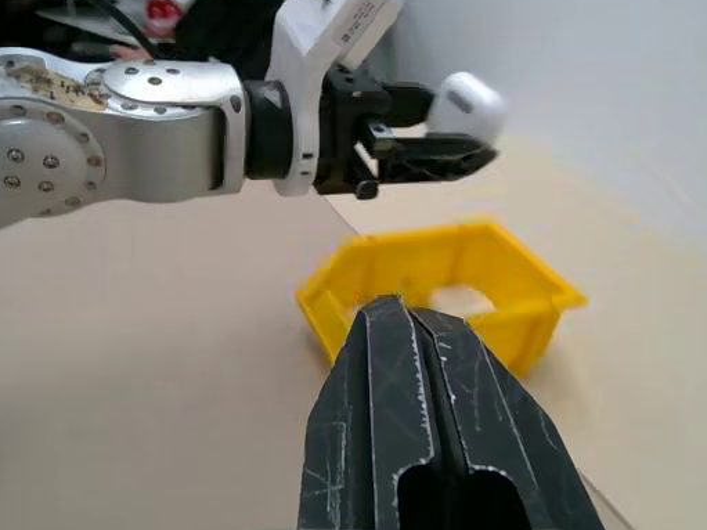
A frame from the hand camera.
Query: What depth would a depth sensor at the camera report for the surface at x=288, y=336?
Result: approx. 0.426 metres
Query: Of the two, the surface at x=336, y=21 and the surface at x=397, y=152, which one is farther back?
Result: the surface at x=397, y=152
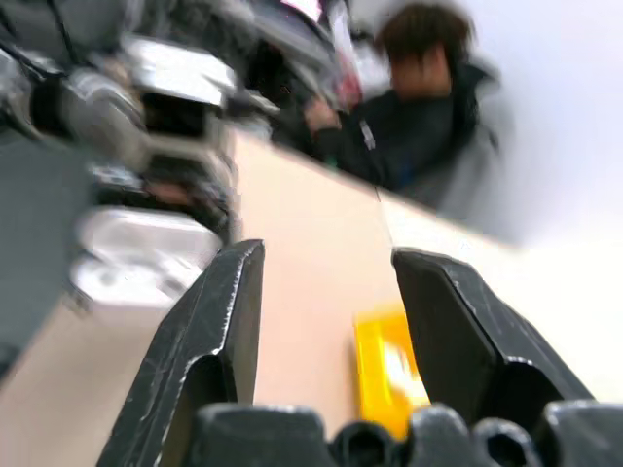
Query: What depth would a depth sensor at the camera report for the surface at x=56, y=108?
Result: approx. 0.283 metres
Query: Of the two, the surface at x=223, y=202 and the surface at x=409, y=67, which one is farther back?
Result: the surface at x=409, y=67
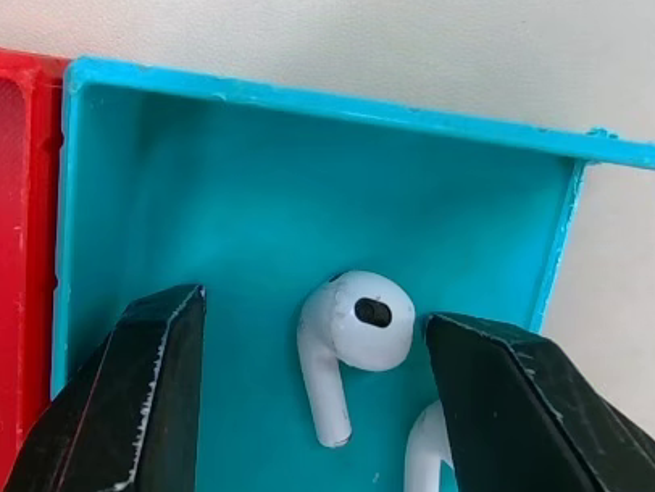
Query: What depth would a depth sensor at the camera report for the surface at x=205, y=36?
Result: approx. 0.095 metres
